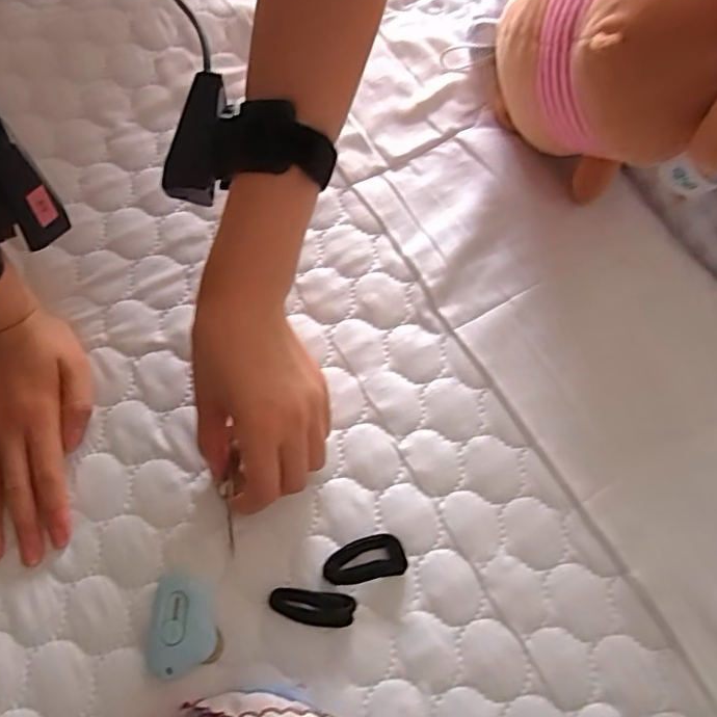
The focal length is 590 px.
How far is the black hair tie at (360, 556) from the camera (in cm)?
34.9
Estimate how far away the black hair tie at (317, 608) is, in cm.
33.7
